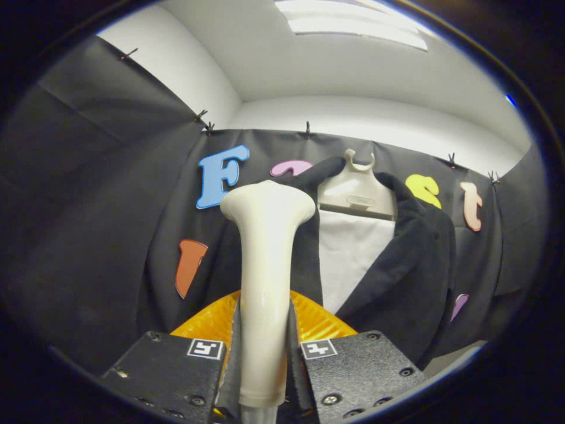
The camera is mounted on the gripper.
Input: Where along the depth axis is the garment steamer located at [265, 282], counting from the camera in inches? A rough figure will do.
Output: about 4 inches
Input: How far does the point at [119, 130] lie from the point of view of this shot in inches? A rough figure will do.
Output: about 18 inches
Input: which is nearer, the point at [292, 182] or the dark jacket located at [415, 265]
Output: the dark jacket located at [415, 265]
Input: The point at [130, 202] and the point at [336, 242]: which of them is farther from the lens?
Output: the point at [130, 202]
